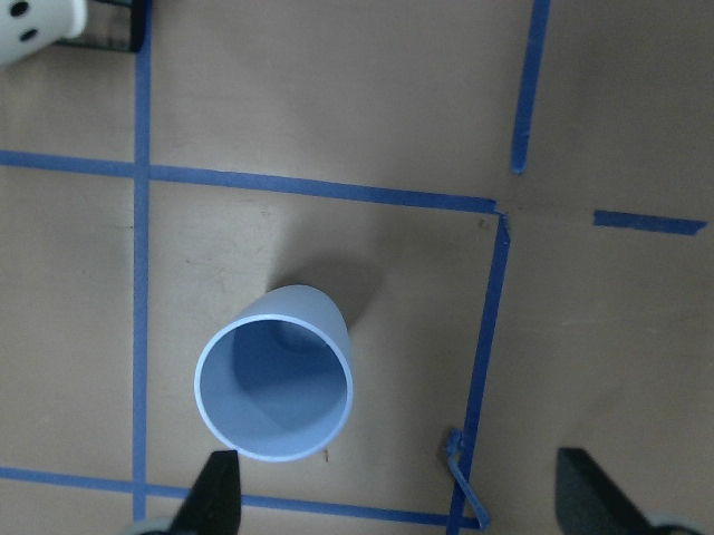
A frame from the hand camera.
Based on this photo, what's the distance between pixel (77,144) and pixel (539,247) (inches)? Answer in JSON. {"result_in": 12.2}
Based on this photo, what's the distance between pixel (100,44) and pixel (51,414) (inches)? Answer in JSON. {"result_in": 10.4}
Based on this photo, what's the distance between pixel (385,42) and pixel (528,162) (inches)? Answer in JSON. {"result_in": 4.6}
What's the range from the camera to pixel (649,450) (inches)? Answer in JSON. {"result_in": 14.7}
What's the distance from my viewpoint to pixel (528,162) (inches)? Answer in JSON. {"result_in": 13.0}
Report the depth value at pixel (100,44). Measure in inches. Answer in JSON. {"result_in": 12.4}
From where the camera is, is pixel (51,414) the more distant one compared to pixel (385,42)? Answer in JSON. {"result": true}
